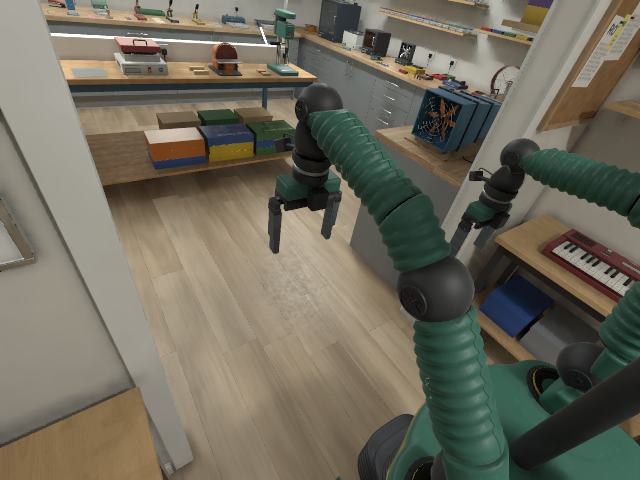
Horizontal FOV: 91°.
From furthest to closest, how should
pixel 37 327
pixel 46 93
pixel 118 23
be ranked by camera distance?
pixel 118 23, pixel 37 327, pixel 46 93

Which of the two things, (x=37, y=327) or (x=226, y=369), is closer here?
(x=37, y=327)

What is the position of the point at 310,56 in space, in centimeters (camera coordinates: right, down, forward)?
(-13.2, -254.9, 438.1)

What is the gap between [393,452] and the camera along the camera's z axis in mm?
830

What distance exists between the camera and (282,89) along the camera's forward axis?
4647 mm

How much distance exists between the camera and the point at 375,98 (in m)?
3.62

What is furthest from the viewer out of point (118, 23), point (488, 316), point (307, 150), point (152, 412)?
point (118, 23)

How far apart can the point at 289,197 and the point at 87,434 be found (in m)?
0.65

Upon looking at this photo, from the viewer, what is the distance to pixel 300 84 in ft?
8.48

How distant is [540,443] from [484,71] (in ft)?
11.80

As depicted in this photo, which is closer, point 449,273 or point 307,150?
point 449,273

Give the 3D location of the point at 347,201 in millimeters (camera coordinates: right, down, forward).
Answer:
(250, -350, 2871)

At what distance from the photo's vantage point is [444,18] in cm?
338.4

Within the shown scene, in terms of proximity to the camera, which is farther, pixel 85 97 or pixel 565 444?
pixel 85 97

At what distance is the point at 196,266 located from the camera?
201.3 cm

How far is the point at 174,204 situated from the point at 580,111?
2511 millimetres

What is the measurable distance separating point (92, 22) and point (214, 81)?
2.03 meters

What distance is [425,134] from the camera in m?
1.80

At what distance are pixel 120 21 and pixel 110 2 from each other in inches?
27.64

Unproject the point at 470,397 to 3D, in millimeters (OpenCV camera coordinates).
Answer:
(184, 193, 386)

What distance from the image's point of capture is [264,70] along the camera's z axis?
96.73 inches

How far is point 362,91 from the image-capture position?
375.2 cm

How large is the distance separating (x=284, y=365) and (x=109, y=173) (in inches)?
74.77
